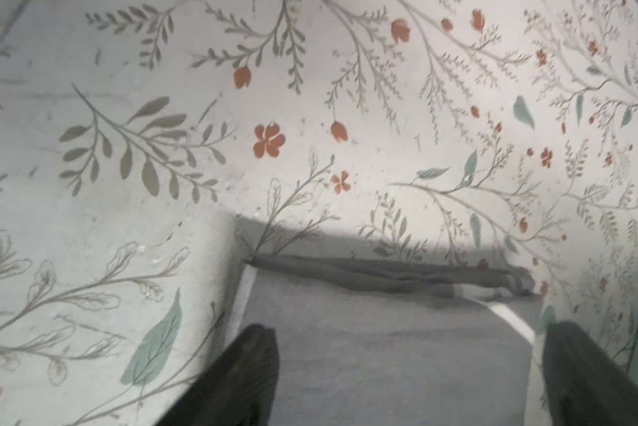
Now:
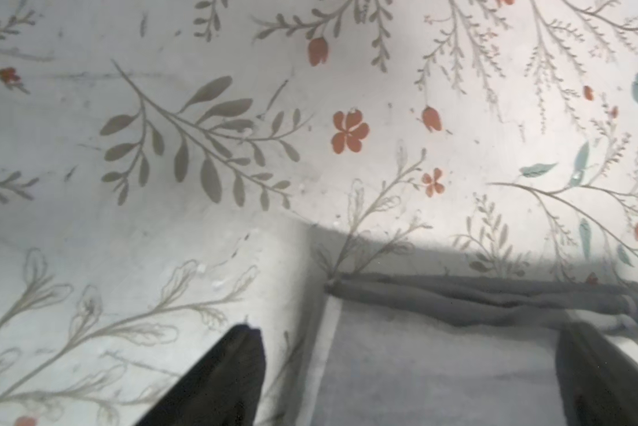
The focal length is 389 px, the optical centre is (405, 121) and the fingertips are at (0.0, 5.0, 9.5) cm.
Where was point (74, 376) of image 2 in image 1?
[30, 334]
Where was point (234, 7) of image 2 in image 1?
[172, 43]
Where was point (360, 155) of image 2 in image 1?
[277, 159]
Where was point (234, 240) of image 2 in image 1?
[169, 226]
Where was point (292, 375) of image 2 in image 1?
[217, 337]
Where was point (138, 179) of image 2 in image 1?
[90, 176]
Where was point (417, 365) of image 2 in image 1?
[320, 322]
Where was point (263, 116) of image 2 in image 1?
[195, 128]
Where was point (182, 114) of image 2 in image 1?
[127, 125]
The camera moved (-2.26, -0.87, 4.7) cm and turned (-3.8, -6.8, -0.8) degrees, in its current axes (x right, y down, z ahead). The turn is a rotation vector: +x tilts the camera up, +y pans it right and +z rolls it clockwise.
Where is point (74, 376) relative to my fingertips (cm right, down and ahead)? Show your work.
In image 1: (30, 334)
Lens distortion: small
Corrected for the turn = (30, 334) rotated by (3.8, 6.8, 0.8) degrees = (117, 279)
Parallax in y = 279 - 376 = -97 px
Pixels from centre = 279 - 121 = 158 px
Depth = (focal length · move down - pixels from centre · move ahead) / parallax = (389 · (-0.87) - 158 · 4.7) / (-97) = (-338.43 - 742.6) / (-97) = -1081.03 / (-97) = 11.1 cm
Right of the camera ≈ -9.5 cm
Down from the camera ≈ 6.8 cm
From the fingertips = (right, down, depth) - fingertips = (-9.5, 6.8, 11.1) - (0.0, 5.0, 9.5) = (-9.5, 1.8, 1.6) cm
If I closed now, would that point be between the fingertips? no
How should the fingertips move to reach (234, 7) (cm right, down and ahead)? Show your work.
In image 1: (172, 43)
Lens distortion: small, but non-square pixels can throw off triangulation
Depth ≈ 13.3 cm
Right of the camera ≈ -5.8 cm
Down from the camera ≈ -3.6 cm
From the fingertips = (right, down, depth) - fingertips = (-5.8, -3.6, 13.3) - (0.0, 5.0, 9.5) = (-5.8, -8.6, 3.8) cm
If I closed now, would that point be between the fingertips? no
